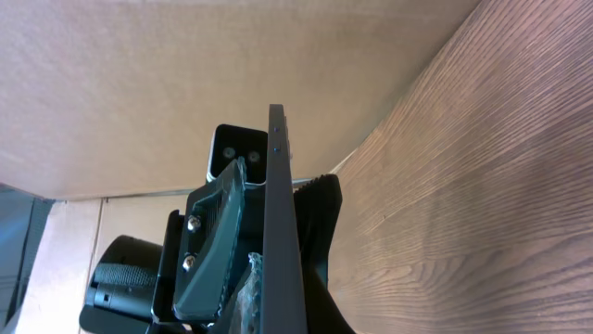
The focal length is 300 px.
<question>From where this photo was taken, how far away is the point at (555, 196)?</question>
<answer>271 mm</answer>
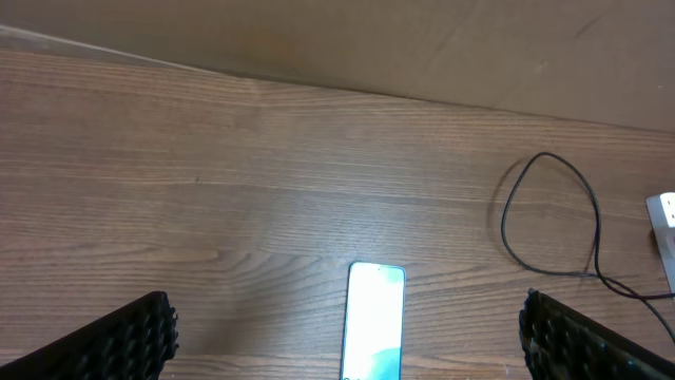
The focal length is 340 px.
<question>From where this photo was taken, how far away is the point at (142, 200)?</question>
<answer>439 mm</answer>
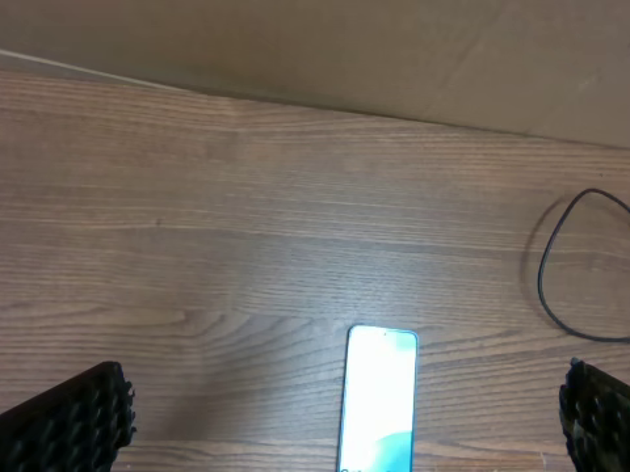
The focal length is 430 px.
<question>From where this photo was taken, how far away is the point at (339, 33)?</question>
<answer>418 mm</answer>
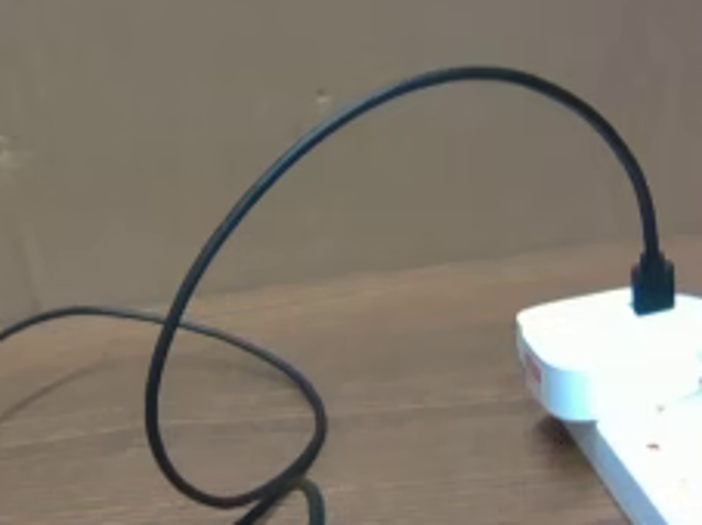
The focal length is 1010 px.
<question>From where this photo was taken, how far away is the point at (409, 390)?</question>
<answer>501 mm</answer>
